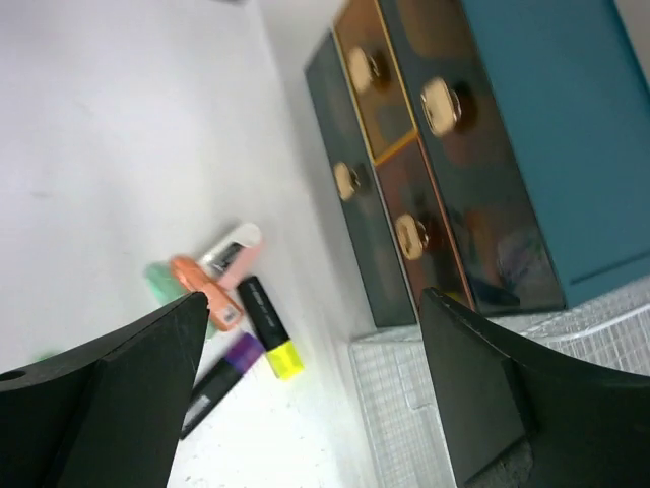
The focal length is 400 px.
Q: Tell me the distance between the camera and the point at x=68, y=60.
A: Maybe 38.0 cm.
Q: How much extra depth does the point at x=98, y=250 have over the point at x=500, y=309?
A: Approximately 5.3 cm.
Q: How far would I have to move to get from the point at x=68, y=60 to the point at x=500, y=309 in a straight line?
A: approx 44.6 cm
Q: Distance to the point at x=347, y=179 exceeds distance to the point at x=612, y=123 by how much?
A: 8.7 cm, approximately.
